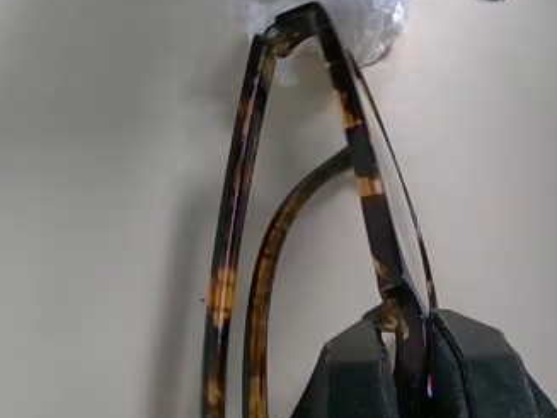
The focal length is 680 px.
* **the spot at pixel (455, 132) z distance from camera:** 0.15m
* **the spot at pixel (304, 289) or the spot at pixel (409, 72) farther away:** the spot at pixel (409, 72)
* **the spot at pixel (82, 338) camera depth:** 0.13m
